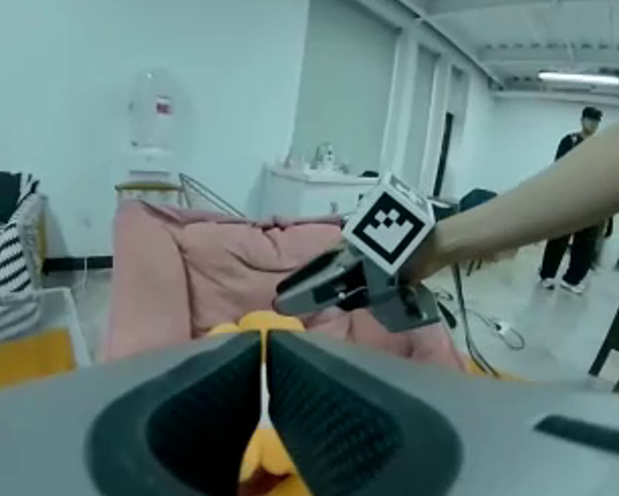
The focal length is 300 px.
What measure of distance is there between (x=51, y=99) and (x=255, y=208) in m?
1.635

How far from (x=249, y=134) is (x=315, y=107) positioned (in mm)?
770

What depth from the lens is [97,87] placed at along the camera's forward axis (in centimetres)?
132.2

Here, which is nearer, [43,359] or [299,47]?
[43,359]

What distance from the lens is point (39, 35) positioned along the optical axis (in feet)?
3.230

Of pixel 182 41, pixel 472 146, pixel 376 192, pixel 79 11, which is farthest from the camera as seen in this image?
pixel 472 146

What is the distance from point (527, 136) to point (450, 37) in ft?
7.764

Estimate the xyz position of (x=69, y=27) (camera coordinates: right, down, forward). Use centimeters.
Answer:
(-132.4, -119.6, 107.2)

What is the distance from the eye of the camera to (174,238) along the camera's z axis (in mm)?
510

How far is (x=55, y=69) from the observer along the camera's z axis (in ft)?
3.693

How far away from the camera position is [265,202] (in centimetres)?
236.6

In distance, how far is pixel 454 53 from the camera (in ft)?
11.852

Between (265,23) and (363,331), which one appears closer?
(363,331)

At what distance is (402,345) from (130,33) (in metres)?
2.027

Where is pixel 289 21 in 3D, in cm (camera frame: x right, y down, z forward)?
(-10.5, -176.0, 195.5)

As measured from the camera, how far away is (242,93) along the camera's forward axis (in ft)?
6.373

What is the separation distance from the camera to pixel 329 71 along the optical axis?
8.145 ft
